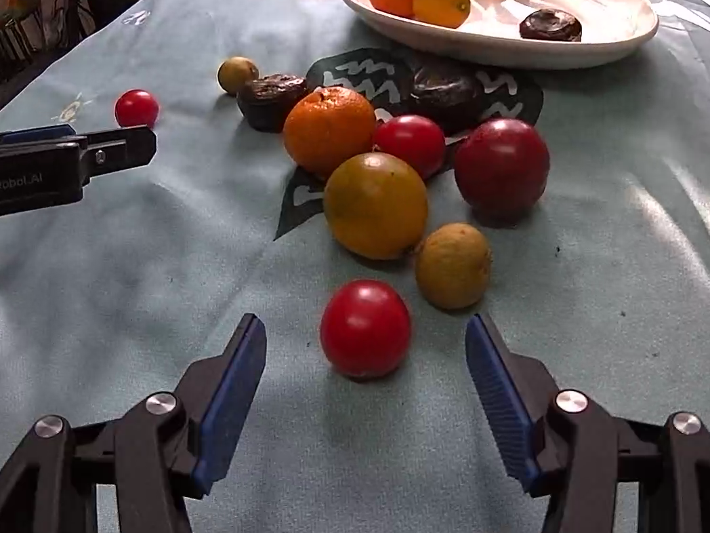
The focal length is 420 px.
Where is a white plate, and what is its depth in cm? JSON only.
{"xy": [616, 19], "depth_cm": 28.0}
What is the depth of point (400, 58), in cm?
26.2
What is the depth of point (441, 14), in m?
0.25
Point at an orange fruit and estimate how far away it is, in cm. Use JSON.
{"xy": [330, 126], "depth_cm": 17.9}
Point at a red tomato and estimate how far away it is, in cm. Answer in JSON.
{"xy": [364, 319], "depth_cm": 12.1}
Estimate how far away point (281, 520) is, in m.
0.10
